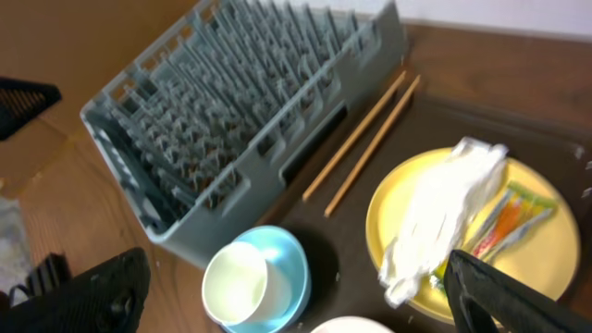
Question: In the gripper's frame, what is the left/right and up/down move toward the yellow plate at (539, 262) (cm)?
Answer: 22.4 cm to the right, 12.2 cm down.

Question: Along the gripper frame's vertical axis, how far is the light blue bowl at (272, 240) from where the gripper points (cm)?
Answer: 16.6 cm down.

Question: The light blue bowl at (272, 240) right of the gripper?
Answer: Nope.

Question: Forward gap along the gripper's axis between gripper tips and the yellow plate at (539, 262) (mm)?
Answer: About 140 mm.

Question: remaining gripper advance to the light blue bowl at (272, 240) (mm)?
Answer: About 227 mm.

